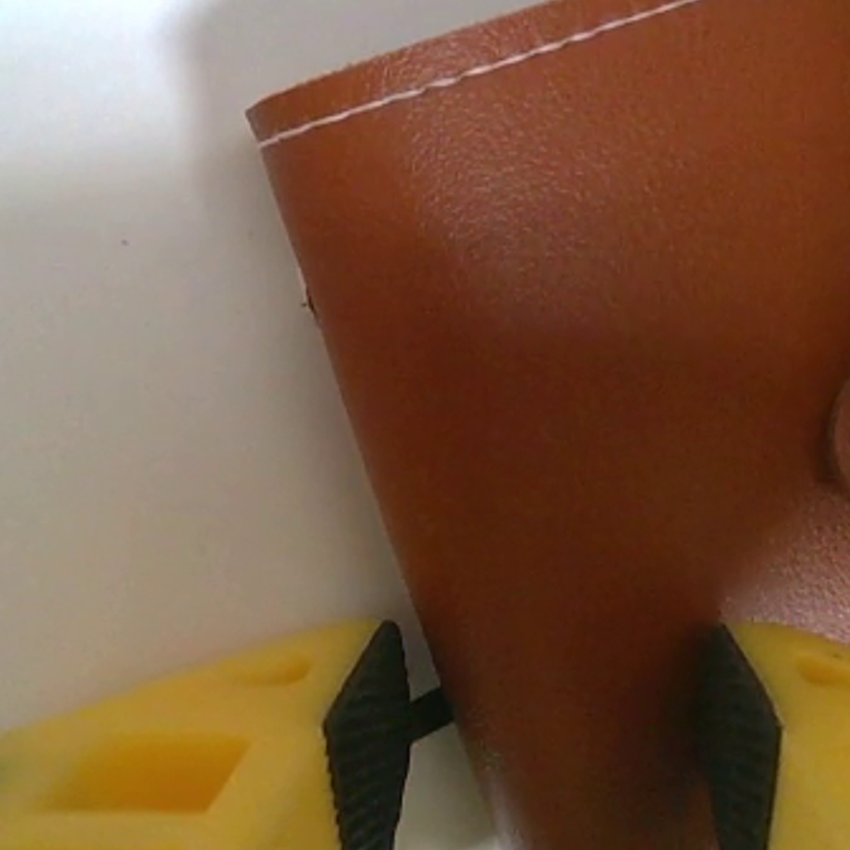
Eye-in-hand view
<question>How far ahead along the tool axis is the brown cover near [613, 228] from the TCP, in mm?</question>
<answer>9 mm.</answer>
